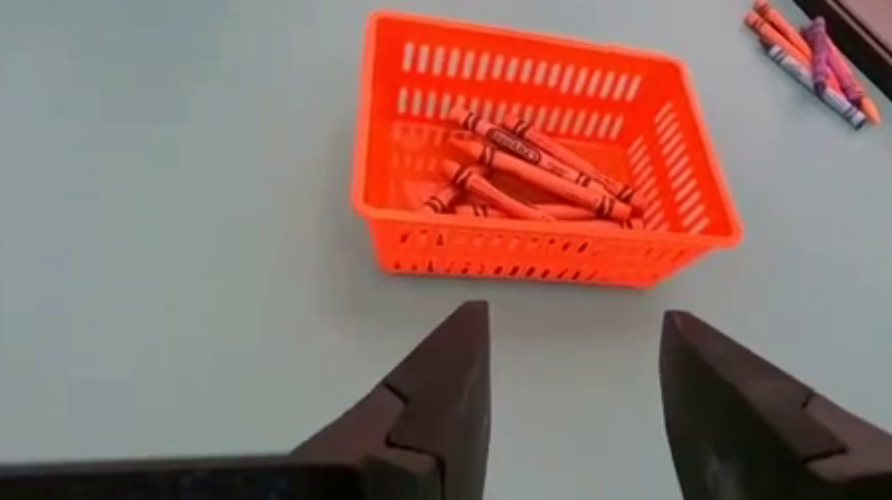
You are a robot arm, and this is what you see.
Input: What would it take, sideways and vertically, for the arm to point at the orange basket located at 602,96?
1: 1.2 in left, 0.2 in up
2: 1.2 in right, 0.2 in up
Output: 2: 1.2 in right, 0.2 in up
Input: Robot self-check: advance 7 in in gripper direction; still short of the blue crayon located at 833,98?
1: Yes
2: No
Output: 1: Yes
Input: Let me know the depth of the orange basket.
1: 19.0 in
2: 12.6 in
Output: 2: 12.6 in
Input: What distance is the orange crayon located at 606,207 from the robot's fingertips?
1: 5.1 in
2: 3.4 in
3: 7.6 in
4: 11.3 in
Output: 3: 7.6 in
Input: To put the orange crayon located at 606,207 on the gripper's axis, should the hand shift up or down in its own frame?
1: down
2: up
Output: 1: down
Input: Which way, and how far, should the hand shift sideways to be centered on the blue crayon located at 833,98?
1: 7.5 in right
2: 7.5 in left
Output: 1: 7.5 in right
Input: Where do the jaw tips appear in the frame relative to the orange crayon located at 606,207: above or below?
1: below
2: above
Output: 1: below
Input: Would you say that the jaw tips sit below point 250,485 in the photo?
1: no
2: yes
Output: 1: no
